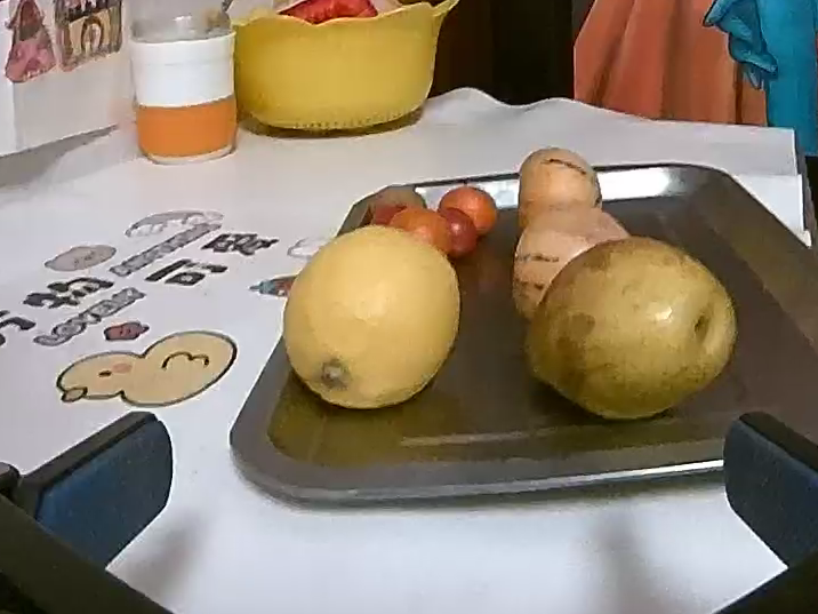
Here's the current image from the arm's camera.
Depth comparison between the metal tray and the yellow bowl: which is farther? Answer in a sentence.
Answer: Between the metal tray and the yellow bowl, the one lying at greater depth is the yellow bowl.
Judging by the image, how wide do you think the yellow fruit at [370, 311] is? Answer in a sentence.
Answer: From the image, the width of the yellow fruit at [370, 311] is estimated at 5.2 cm.
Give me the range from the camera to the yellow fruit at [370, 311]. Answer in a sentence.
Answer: The yellow fruit at [370, 311] lies at roughly 24.7 cm from the camera.
